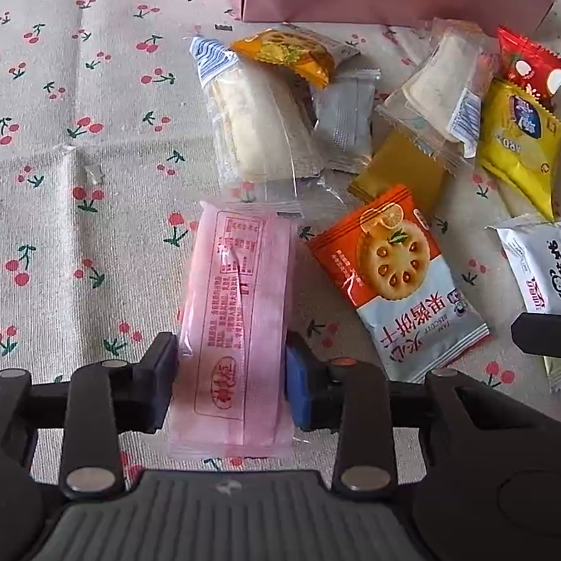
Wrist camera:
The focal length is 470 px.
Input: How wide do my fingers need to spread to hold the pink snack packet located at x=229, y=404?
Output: My estimate is 3.3 cm.
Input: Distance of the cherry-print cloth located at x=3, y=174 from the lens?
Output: I'd say 19.7 cm.
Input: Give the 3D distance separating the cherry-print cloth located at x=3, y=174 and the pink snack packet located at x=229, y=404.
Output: They're about 14.5 cm apart.
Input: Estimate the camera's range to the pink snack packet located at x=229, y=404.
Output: I'd say 13.3 cm.
